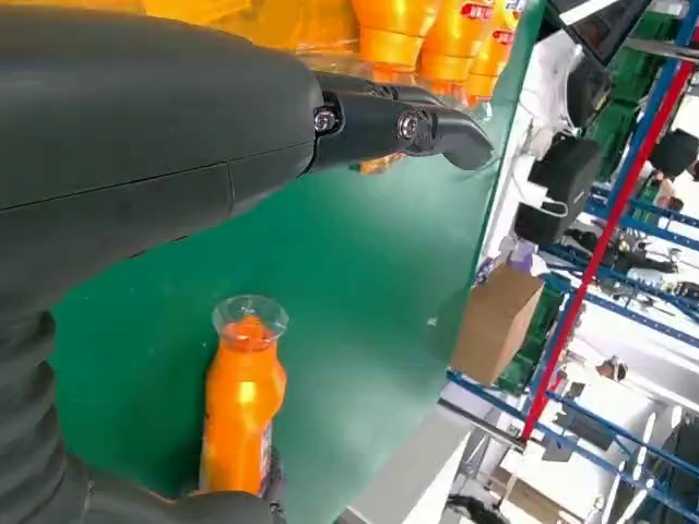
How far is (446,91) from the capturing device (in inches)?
18.14

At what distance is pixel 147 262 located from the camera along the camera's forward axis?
331mm

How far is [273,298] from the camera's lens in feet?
1.507

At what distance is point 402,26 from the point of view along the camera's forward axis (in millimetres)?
346
